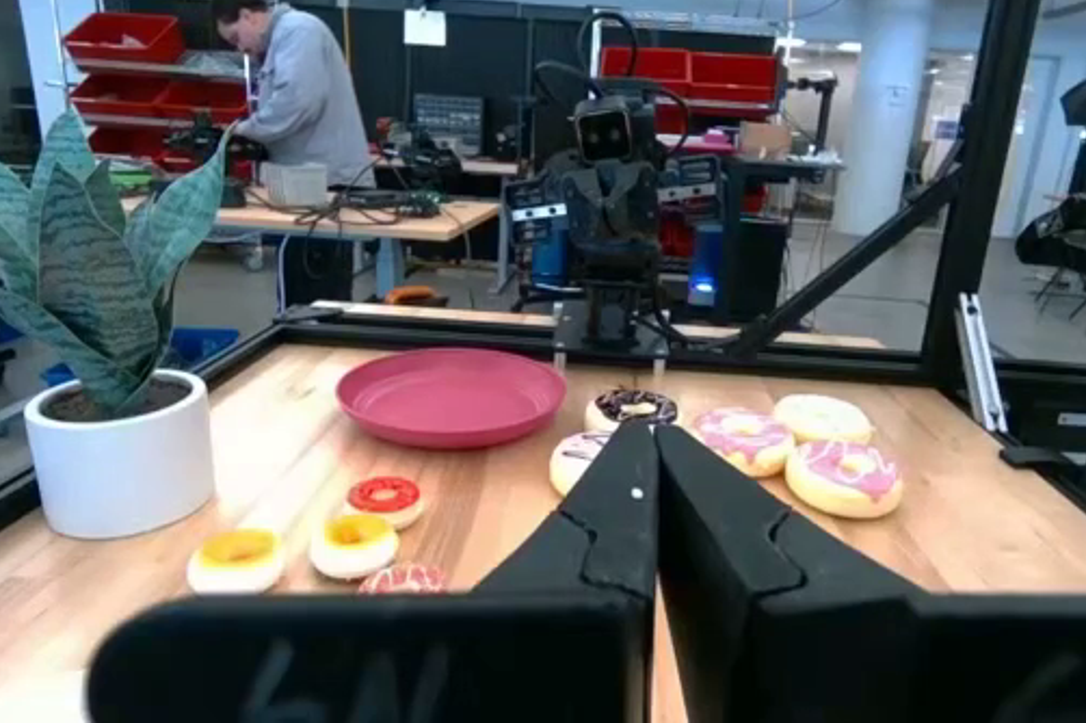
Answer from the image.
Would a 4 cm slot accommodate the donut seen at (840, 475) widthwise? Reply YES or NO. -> NO
